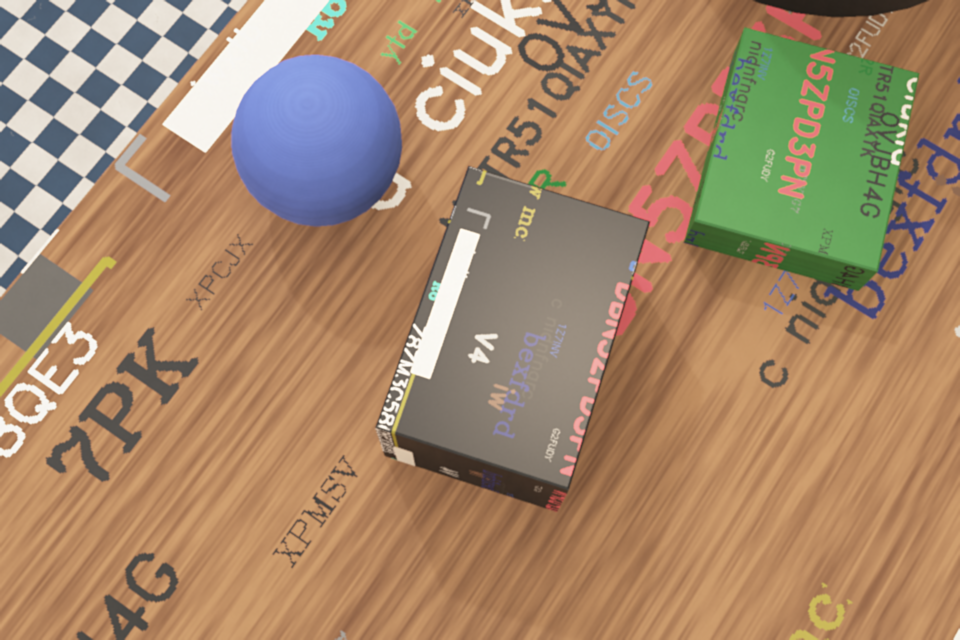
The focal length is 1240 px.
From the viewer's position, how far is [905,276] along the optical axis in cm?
51.0

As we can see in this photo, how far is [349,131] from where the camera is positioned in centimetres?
45.8

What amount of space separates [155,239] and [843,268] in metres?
0.28

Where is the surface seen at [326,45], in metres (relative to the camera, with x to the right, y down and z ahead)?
(-0.067, -0.119, 0.536)

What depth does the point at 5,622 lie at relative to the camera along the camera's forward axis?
46.5cm

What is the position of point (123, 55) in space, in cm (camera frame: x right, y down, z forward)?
(-34.9, -25.9, 121.0)

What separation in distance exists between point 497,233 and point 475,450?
0.265 ft

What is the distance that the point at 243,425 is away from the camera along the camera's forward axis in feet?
1.60

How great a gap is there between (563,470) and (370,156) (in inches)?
5.45

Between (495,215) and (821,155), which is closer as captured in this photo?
(495,215)

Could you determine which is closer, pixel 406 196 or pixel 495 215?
pixel 495 215

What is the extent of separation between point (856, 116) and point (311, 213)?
0.22 m

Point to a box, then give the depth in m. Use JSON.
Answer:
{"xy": [803, 160], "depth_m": 0.495}

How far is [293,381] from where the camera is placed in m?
0.49

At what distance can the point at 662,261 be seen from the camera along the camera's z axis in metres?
0.51

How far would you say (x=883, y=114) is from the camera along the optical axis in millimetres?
502

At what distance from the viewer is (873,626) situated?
46.9cm
